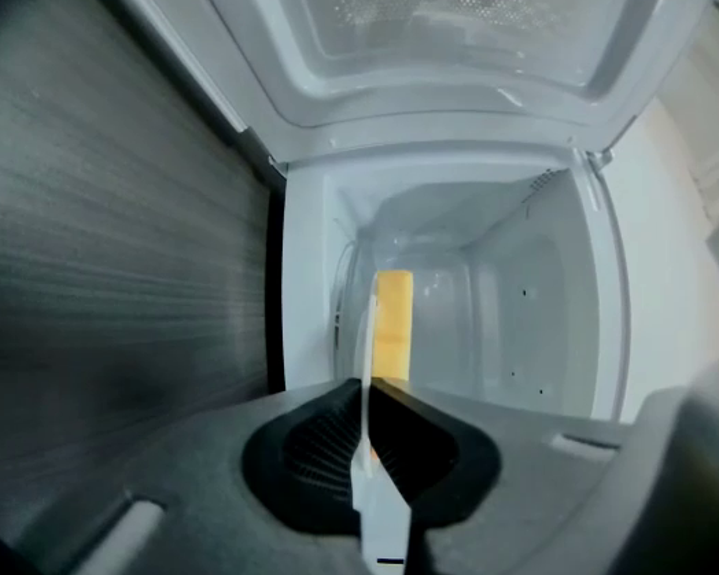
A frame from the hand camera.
For this image, determine the depth of the spot at pixel (410, 151). Use a full sentence. The distance between the lens and the spot at pixel (410, 151) is 11.9 cm.
the spot at pixel (449, 261) vs the spot at pixel (255, 195), which is further away
Use a full sentence. Checking the spot at pixel (449, 261) against the spot at pixel (255, 195), the farther from the camera turns out to be the spot at pixel (449, 261).
Distance of the spot at pixel (280, 140) relative to the spot at pixel (535, 146)? Use a full sentence. The segment joining the spot at pixel (535, 146) and the spot at pixel (280, 140) has a length of 16.5 cm.
Is the spot at pixel (339, 356) more remote from the camera than the spot at pixel (280, 140)? yes
Give me the range from the camera to the spot at pixel (299, 372). Use a full sentence. The spot at pixel (299, 372) is at a depth of 12.5 cm.
What's the spatial distance between the spot at pixel (410, 151) and the spot at pixel (339, 356)? Use a full sentence. The segment joining the spot at pixel (410, 151) and the spot at pixel (339, 356) has a length of 15.0 cm.
